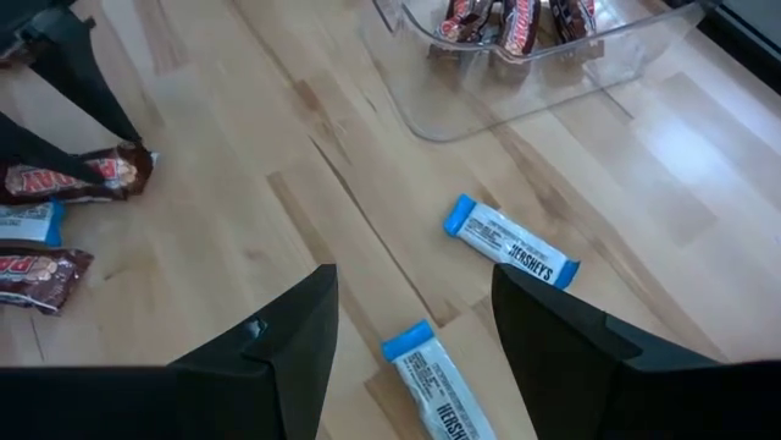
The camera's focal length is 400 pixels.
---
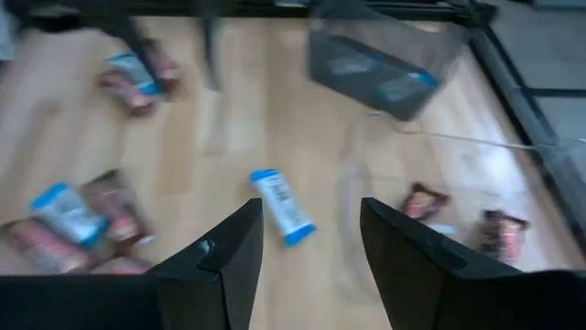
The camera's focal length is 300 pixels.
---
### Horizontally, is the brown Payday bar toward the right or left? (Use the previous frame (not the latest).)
left

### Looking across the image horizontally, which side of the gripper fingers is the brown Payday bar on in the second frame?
right

